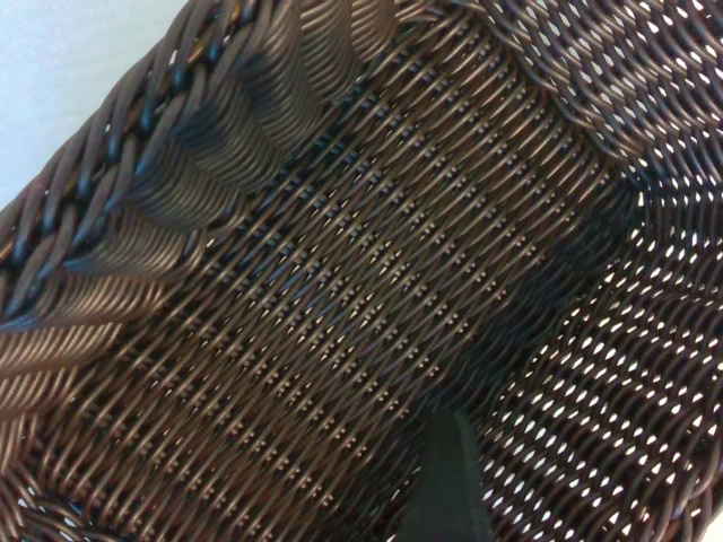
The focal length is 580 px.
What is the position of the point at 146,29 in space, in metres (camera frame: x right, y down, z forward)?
(-0.079, -0.080, 0.208)

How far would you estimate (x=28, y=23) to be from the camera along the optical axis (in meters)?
0.20

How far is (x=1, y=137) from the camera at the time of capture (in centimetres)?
20.4

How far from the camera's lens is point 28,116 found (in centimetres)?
20.5

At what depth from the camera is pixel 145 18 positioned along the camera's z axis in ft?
0.68

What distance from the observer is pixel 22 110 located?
0.20m

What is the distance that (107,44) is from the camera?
20.6cm

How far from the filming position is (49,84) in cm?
20.5

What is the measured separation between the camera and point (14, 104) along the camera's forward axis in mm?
203

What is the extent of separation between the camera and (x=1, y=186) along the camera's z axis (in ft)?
0.68
